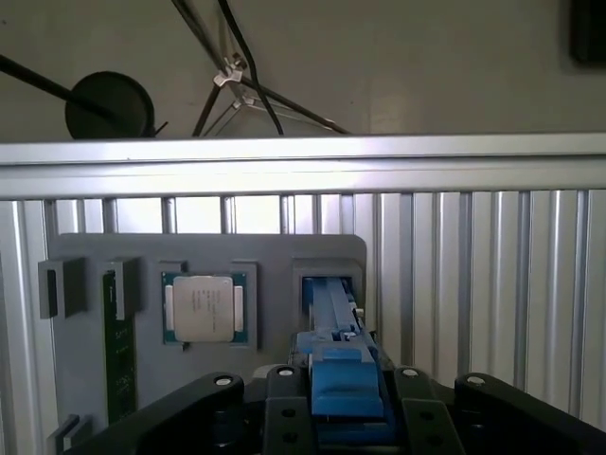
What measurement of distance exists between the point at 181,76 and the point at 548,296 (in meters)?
1.080

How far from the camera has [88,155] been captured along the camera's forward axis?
0.836ft

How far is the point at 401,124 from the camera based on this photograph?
1.084 m

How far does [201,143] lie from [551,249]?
0.854 feet

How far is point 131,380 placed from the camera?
0.243m

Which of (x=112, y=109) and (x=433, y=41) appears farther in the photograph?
(x=433, y=41)

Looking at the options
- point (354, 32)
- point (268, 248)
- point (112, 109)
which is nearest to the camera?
point (268, 248)

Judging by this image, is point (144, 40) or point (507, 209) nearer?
point (507, 209)

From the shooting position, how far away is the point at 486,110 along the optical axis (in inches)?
42.76

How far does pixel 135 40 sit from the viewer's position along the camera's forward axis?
107.0cm

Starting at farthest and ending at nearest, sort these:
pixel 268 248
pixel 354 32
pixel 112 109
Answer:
pixel 354 32
pixel 112 109
pixel 268 248

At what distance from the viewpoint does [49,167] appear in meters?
0.255

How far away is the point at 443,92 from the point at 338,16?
0.378 meters

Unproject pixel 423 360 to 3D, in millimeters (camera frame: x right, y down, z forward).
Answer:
(86, 91, 264)

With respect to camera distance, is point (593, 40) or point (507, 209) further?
point (593, 40)

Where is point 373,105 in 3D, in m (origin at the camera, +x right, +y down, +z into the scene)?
(0.205, -0.367, 1.083)

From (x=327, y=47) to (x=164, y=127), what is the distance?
0.523 metres

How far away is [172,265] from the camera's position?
242 mm

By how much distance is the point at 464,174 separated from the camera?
265 millimetres

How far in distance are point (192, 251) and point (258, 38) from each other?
101.4 centimetres

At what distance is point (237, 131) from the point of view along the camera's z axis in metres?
1.070

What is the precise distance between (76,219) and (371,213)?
204mm

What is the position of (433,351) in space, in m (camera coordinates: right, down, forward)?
(0.093, 0.084, 0.265)
